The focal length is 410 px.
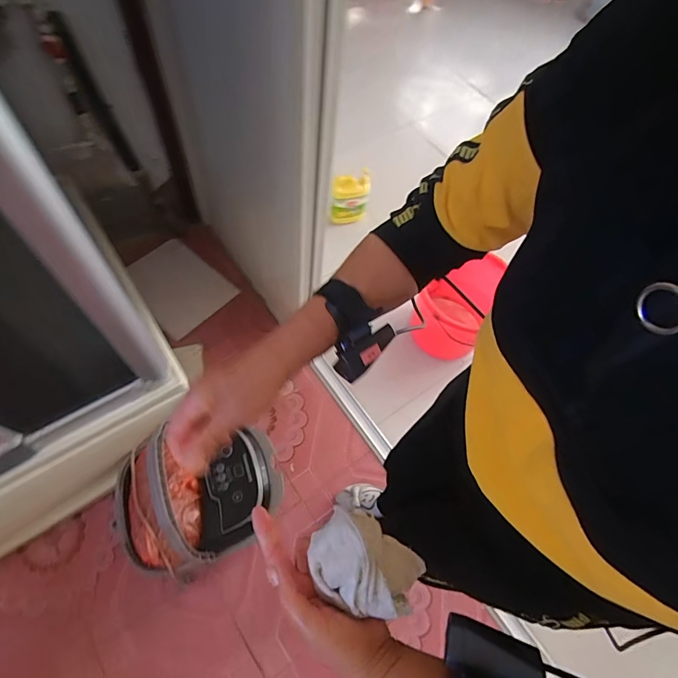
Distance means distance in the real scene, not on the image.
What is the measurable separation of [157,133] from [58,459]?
3.914 ft

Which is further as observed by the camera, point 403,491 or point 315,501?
point 315,501

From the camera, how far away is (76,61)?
3.734 feet

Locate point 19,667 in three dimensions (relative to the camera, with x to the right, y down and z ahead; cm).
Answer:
(-79.9, 82.3, 101.5)

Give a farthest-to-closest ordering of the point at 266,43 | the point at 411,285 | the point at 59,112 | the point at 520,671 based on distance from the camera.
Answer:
the point at 59,112 > the point at 266,43 > the point at 411,285 > the point at 520,671

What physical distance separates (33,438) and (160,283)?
0.841 metres

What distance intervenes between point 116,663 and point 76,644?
13.9cm

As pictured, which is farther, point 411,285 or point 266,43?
point 266,43

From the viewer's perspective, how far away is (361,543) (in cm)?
31.9

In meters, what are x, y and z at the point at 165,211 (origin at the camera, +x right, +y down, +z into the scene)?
(-0.729, -0.539, 1.707)

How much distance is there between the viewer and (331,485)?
125.8 cm

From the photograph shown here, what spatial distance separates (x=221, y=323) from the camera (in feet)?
4.979

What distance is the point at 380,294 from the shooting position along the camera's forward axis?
0.401 m

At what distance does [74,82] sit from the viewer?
115.8cm

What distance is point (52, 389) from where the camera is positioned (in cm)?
74.7

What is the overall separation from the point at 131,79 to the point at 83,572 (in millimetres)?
1492

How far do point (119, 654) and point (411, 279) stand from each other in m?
1.189

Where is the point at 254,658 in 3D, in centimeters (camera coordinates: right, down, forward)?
(-21.8, 82.8, 105.2)

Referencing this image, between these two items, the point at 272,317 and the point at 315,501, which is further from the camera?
the point at 272,317

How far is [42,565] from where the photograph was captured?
111.3 cm

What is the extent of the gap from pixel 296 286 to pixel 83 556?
1100 mm

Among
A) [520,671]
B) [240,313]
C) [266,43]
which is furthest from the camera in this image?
[240,313]

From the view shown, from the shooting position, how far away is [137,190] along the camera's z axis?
1.547 m
